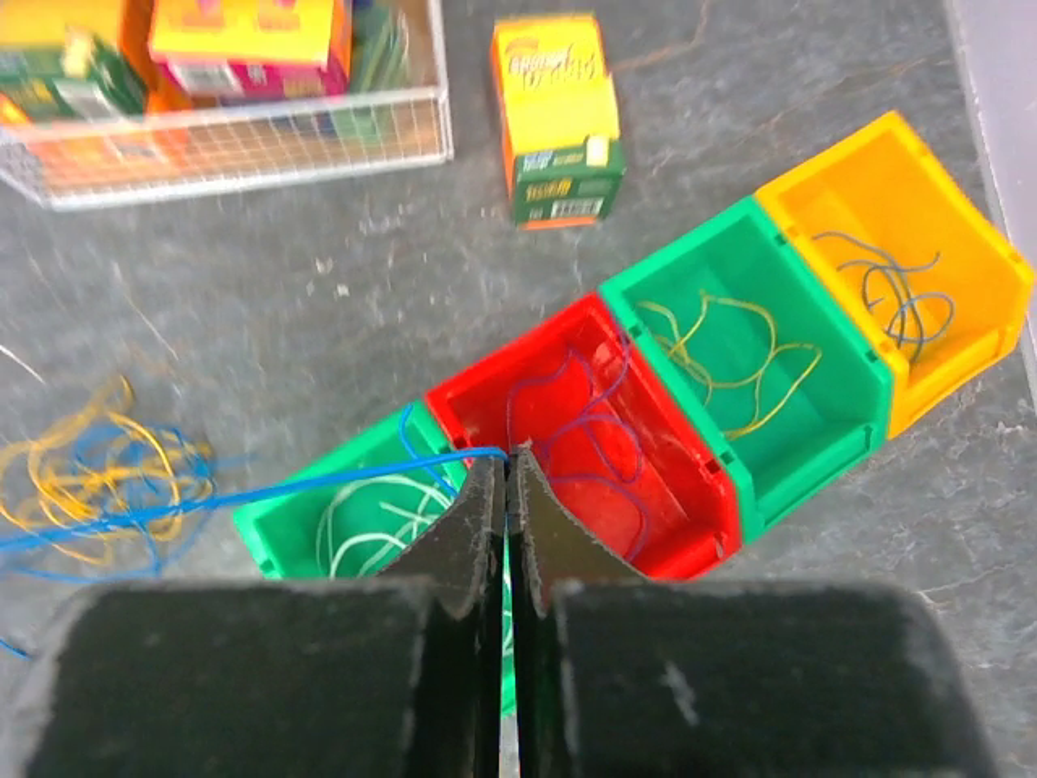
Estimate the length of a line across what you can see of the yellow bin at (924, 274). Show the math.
Physical size: about 18.2 cm
Opposite edges: (837, 144), (974, 377)
Apparent size = sqrt((974 - 837)^2 + (377 - 144)^2) = 270 px
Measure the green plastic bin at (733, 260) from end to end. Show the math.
Physical size: about 18.0 cm
Opposite edges: (685, 236), (831, 479)
Apparent size = sqrt((831 - 685)^2 + (479 - 236)^2) = 283 px
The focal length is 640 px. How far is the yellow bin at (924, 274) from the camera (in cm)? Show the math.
Distance = focal length * physical size / apparent size = 640 * 18.2 / 270 = 43.1 cm
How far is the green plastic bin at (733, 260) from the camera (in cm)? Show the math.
Distance = focal length * physical size / apparent size = 640 * 18.0 / 283 = 40.7 cm
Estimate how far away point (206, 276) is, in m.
0.450
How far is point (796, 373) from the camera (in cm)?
43.7
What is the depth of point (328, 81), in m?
0.378
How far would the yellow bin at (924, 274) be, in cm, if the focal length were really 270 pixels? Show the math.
Distance = focal length * physical size / apparent size = 270 * 18.2 / 270 = 18.2 cm
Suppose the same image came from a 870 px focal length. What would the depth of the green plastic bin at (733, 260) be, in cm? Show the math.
Distance = focal length * physical size / apparent size = 870 * 18.0 / 283 = 55.3 cm
